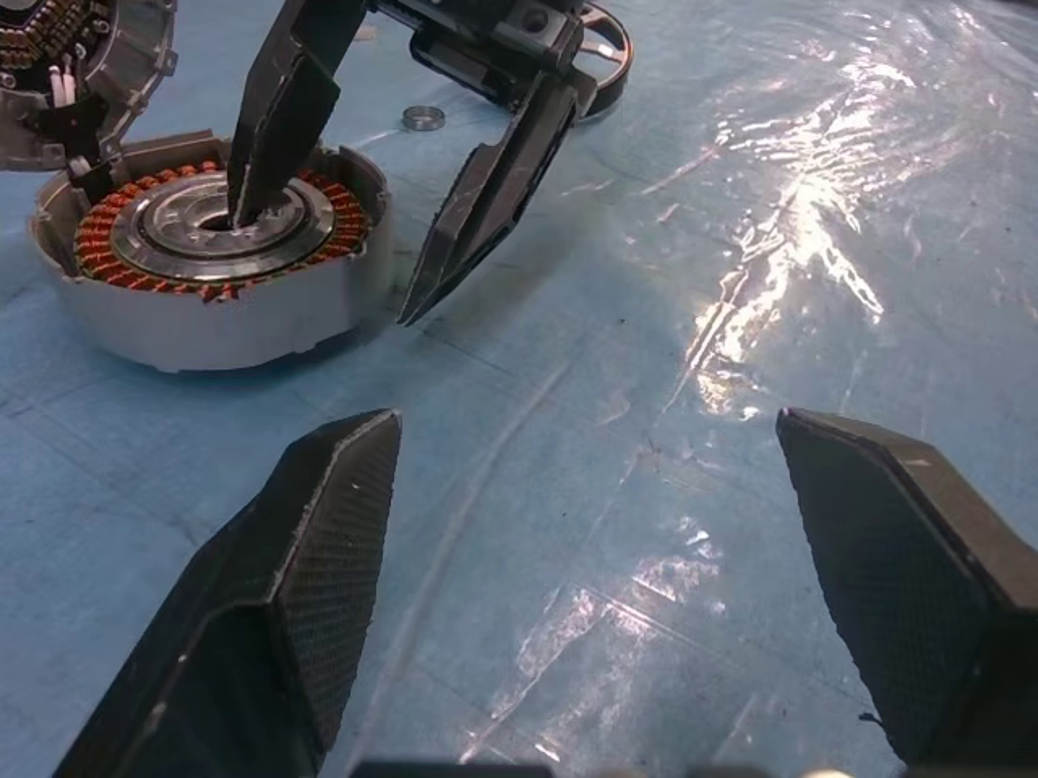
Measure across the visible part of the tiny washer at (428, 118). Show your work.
Real size ≈ 2.0 cm
Endpoints: (401, 118), (445, 118)
Size in pixels = 445 - 401 = 44 px
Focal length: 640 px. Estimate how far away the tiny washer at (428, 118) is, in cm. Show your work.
Distance from the camera = focal length * real size / size in pixels = 640 * 2.0 / 44 = 29.1 cm
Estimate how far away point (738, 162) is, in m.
0.30
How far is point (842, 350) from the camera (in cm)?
21.1
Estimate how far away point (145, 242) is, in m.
0.17
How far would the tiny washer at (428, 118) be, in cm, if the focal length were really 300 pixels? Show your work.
Distance from the camera = focal length * real size / size in pixels = 300 * 2.0 / 44 = 13.6 cm
